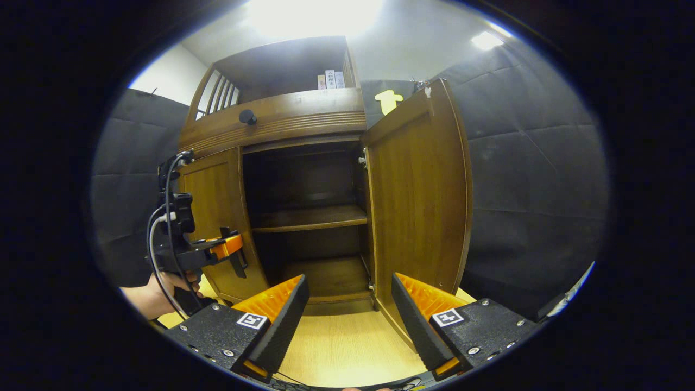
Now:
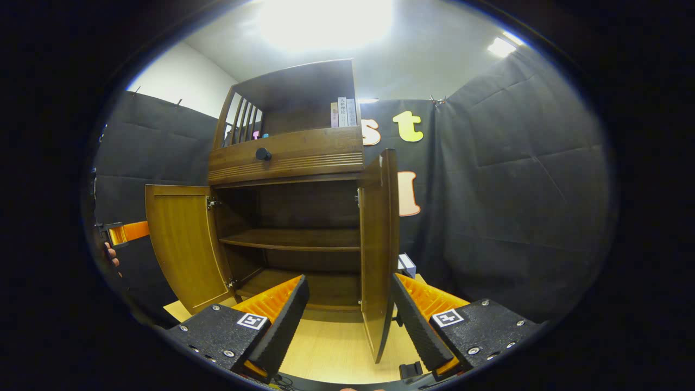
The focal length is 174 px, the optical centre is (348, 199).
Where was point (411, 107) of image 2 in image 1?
[393, 87]
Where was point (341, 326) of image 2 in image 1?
[352, 318]
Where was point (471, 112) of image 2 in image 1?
[456, 90]
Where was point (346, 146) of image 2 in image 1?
[346, 105]
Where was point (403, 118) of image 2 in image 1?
[385, 96]
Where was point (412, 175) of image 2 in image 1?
hidden
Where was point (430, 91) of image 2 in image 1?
[409, 75]
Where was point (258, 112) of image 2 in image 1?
[235, 91]
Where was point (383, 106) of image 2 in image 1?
[365, 85]
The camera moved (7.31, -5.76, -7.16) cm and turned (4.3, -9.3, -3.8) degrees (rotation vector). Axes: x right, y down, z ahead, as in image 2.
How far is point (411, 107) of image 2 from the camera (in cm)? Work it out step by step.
Same point in image 1: (393, 87)
Lens distortion: too large to triangulate
Depth: about 102.3 cm
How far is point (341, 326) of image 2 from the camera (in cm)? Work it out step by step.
Same point in image 1: (352, 318)
Lens distortion: too large to triangulate
Depth: about 45.4 cm
